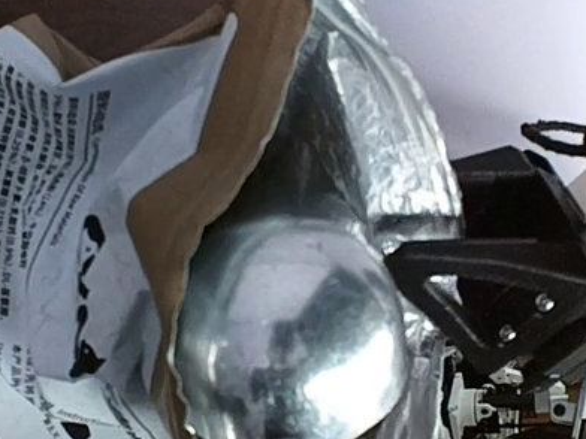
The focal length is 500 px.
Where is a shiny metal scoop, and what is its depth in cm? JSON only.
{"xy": [290, 344], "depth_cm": 9.4}
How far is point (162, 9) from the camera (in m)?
0.481
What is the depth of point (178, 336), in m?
0.101
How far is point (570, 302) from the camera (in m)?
0.163
